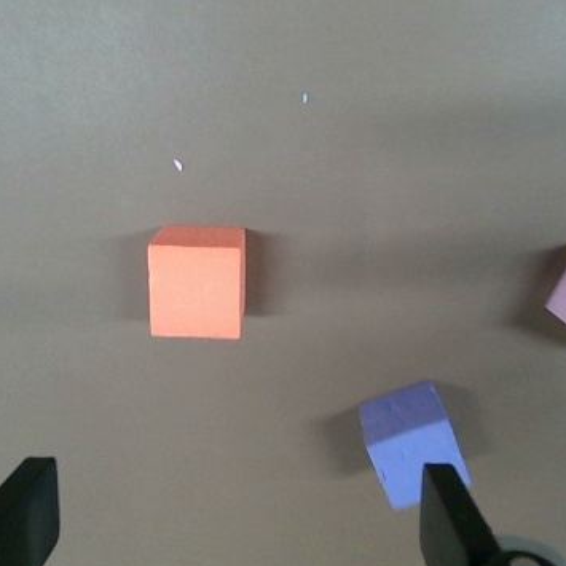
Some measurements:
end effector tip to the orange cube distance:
24.6 cm
